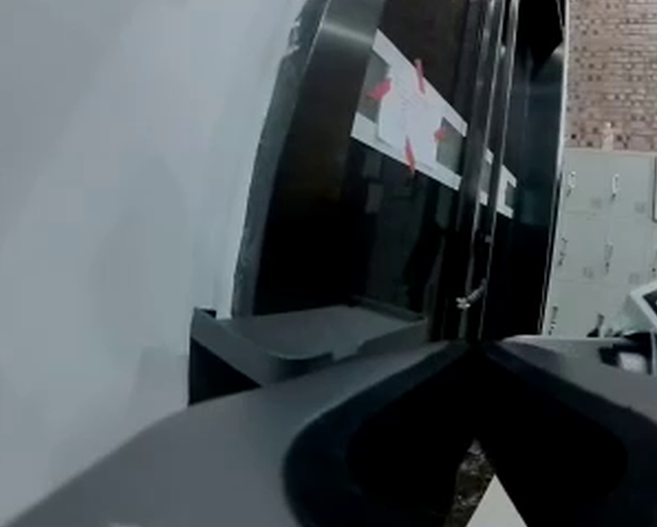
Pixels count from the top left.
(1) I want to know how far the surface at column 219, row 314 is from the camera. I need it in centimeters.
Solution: 41.7 cm.
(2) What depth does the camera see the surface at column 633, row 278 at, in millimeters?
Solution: 1338 mm.
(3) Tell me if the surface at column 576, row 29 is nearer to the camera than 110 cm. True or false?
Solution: False.
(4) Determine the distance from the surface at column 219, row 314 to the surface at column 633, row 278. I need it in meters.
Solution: 1.983 m.
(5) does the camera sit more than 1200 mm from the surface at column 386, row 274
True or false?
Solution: False.
